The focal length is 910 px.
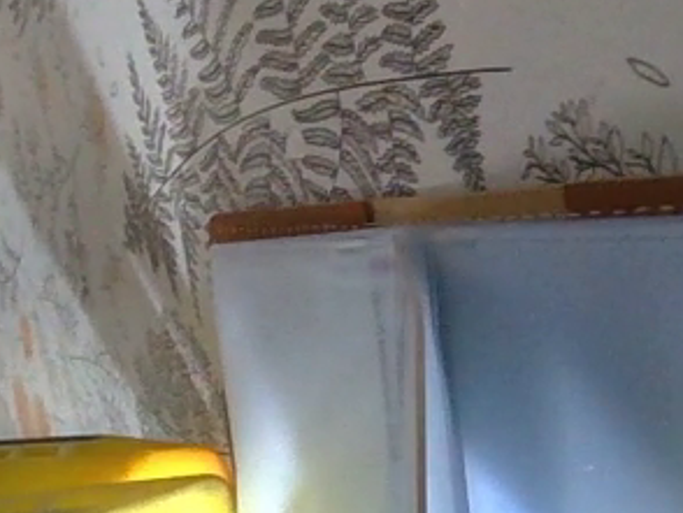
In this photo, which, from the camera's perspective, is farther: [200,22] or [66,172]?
[66,172]

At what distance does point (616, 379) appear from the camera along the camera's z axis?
0.094 metres

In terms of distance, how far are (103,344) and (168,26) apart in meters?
0.122

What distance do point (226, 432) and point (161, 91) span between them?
0.079 meters

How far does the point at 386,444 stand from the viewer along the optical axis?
133 mm

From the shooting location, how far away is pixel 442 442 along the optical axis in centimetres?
12.2

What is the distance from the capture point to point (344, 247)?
0.135 metres

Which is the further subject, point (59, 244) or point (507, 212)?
point (59, 244)

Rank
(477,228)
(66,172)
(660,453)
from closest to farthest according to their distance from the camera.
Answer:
1. (660,453)
2. (477,228)
3. (66,172)

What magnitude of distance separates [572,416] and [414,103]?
1.94 inches

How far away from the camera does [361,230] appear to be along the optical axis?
0.444 ft

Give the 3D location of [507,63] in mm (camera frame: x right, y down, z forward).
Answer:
(20, -23, 108)

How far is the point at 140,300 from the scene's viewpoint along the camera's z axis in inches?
9.75

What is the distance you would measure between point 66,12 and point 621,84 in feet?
0.689

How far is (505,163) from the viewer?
0.111 metres

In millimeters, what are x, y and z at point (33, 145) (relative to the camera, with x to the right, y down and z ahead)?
(-107, -39, 326)

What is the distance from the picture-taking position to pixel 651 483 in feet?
0.302

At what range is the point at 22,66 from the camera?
1.066 feet

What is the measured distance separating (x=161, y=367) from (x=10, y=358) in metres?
0.223

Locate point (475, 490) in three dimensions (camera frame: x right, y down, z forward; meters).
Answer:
(0.018, 0.032, 0.120)

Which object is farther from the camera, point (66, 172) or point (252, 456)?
point (66, 172)

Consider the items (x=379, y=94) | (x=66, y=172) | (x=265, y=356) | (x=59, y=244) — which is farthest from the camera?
(x=59, y=244)

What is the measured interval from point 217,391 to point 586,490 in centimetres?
12.2
